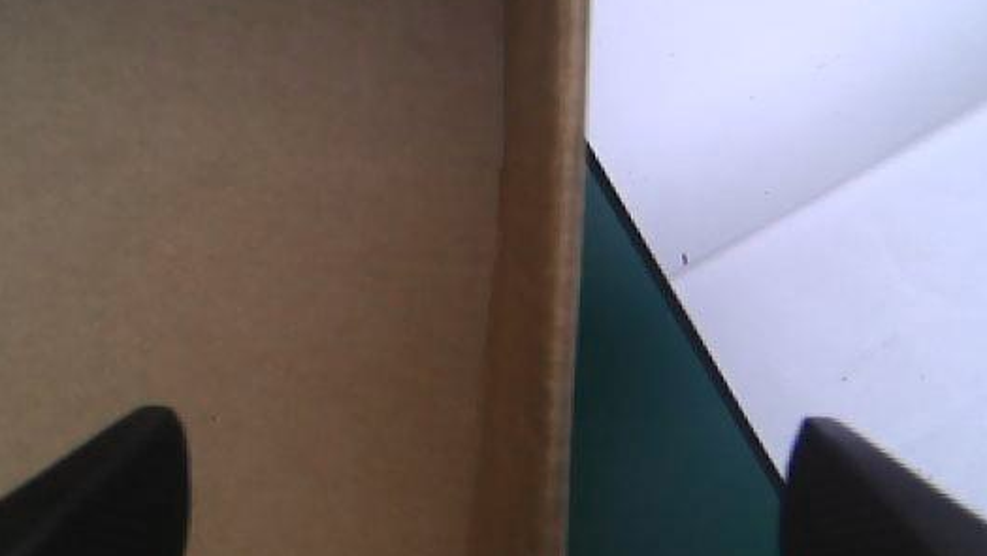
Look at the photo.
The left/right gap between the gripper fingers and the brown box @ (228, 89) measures 0.060 meters left.
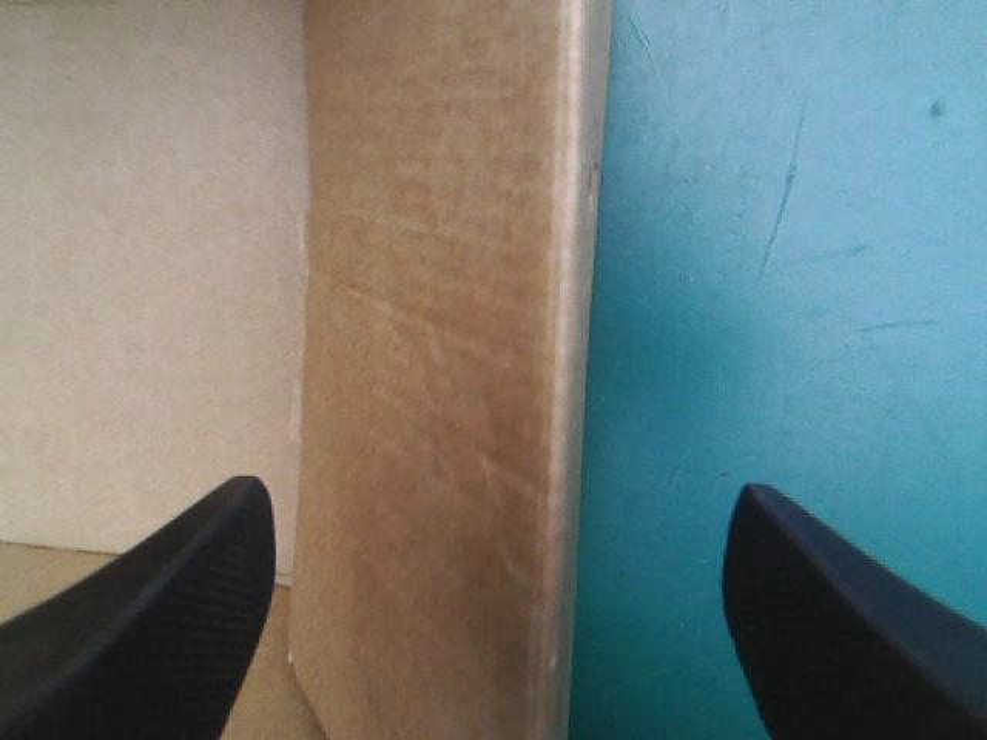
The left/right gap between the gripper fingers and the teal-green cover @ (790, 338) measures 0.078 meters right.
